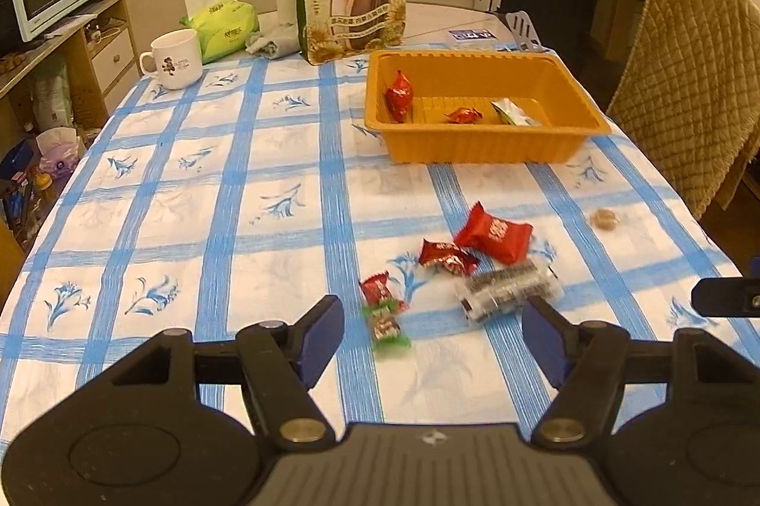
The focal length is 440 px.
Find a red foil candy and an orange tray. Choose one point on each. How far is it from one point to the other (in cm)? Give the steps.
Red foil candy: at (446, 257), depth ≈ 38.2 cm
Orange tray: at (486, 151), depth ≈ 49.6 cm
Offset in the image plane ≈ 11.5 cm
Depth offset = 49.6 - 38.2 = 11.4 cm
Straight-line distance = sqrt(offset in the image plane^2 + depth offset^2) = sqrt(11.5^2 + 11.4^2) = 16.2 cm
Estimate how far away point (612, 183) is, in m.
0.498
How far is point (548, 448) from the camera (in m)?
0.056
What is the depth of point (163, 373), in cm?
7.7
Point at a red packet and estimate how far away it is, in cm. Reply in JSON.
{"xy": [398, 94], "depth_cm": 54.7}
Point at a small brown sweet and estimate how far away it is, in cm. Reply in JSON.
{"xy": [605, 218], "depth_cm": 44.0}
